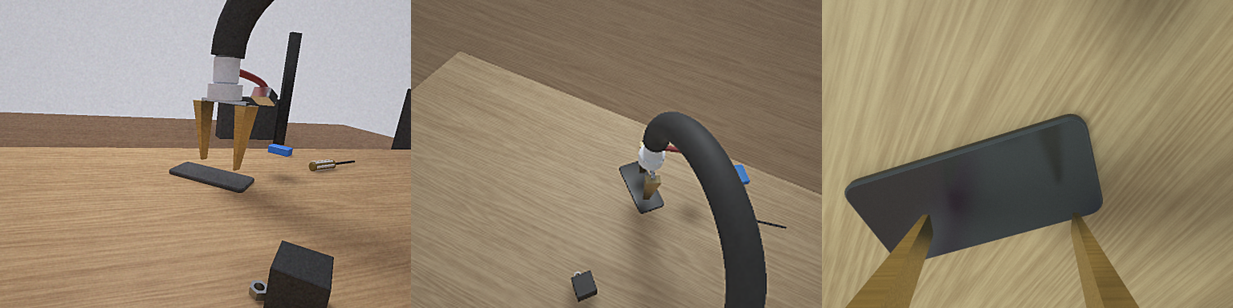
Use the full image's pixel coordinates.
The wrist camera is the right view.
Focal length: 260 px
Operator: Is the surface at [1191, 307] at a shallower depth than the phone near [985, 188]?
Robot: no
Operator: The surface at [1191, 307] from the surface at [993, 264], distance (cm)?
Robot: I get 20.5 cm.
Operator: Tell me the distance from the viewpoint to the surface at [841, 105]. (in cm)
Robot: Roughly 14.8 cm.
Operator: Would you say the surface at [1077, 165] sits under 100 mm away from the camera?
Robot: no
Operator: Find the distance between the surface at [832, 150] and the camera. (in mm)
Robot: It's 160 mm away.
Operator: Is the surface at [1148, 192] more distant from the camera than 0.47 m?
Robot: no
